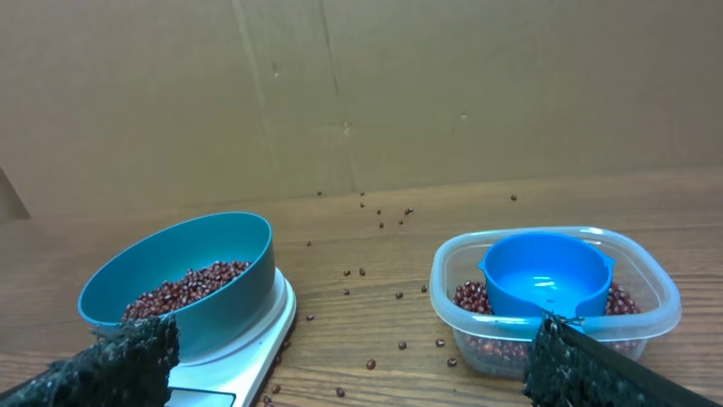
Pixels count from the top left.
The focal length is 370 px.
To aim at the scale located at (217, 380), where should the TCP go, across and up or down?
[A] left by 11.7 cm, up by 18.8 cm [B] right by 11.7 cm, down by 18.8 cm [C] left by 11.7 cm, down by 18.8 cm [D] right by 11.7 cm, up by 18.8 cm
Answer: [C]
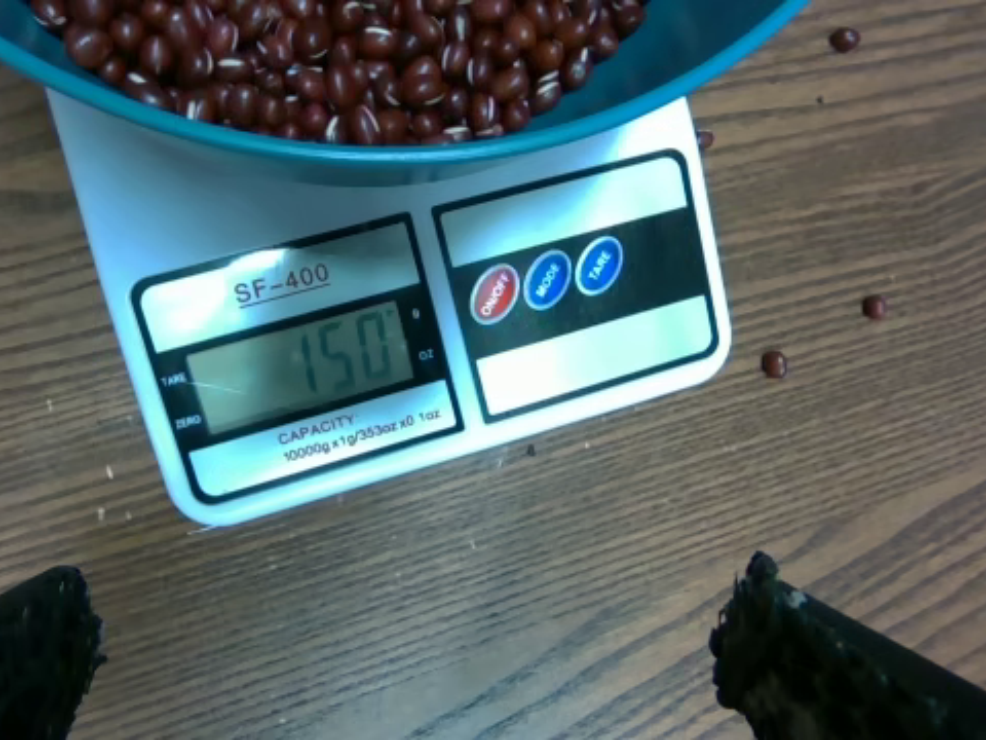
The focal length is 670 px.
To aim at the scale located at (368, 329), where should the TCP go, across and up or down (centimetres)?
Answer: Left by 1.3 cm, up by 0.9 cm.
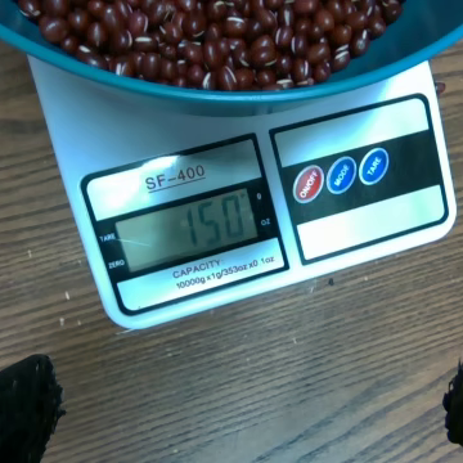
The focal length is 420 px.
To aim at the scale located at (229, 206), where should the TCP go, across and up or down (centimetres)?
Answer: Left by 1.3 cm, up by 0.9 cm.
